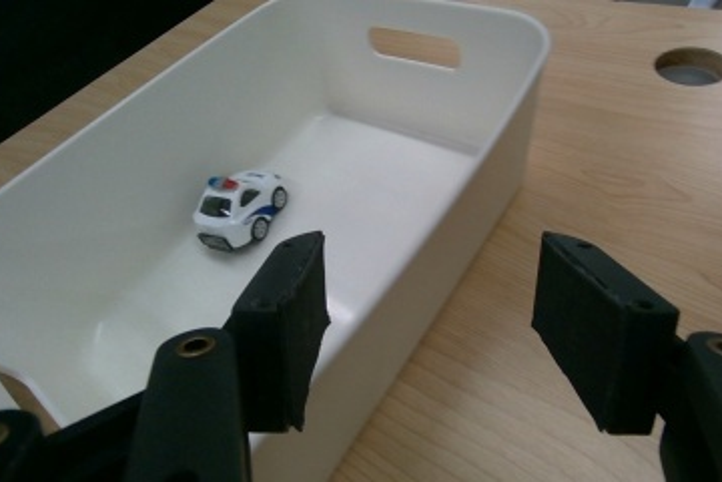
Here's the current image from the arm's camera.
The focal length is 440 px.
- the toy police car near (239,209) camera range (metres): 0.268
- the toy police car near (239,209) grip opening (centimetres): 5.9
